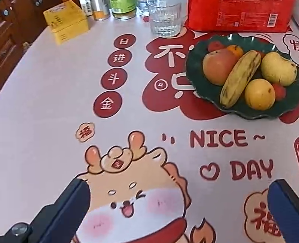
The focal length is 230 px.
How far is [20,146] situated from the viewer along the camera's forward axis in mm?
383

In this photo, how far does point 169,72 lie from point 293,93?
0.246 m

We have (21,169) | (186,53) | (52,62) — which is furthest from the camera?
(52,62)

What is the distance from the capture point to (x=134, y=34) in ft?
1.815

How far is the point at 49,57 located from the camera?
537mm

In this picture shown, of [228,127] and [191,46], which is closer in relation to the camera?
[228,127]

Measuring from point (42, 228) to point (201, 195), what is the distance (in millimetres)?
258

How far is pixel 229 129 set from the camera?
0.358 metres

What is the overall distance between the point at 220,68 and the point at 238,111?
8.4 cm

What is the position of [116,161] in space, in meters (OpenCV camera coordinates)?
(-0.050, 0.061, 0.346)

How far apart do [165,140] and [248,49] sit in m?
0.284

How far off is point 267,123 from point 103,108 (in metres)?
0.293

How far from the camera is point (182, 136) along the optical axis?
0.361 metres

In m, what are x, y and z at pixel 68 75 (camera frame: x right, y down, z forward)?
(-0.181, -0.100, 0.483)

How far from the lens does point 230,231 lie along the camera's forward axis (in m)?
0.264

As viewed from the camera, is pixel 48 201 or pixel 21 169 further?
pixel 21 169

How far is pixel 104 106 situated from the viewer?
1.367 feet

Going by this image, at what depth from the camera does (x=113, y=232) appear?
28.2cm

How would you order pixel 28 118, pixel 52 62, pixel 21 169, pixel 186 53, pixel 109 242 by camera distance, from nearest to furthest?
pixel 109 242, pixel 21 169, pixel 28 118, pixel 186 53, pixel 52 62

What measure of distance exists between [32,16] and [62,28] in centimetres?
133.3

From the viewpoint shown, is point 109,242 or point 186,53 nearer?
point 109,242

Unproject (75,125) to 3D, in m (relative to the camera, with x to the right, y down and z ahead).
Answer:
(-0.133, 0.007, 0.397)

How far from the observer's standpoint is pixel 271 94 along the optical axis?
335mm
